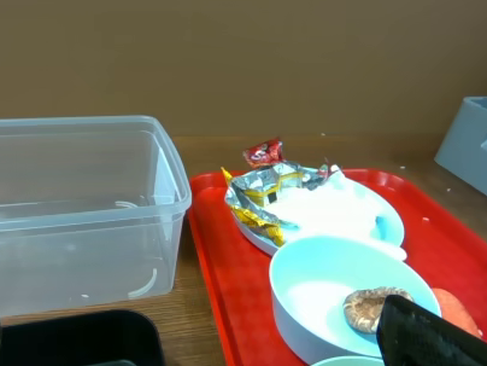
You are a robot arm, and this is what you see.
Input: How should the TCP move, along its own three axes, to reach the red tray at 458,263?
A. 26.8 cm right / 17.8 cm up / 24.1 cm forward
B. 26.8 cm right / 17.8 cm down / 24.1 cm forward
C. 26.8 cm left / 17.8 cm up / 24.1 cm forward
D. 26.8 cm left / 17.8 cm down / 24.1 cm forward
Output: B.
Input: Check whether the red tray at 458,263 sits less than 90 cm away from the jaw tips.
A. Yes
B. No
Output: A.
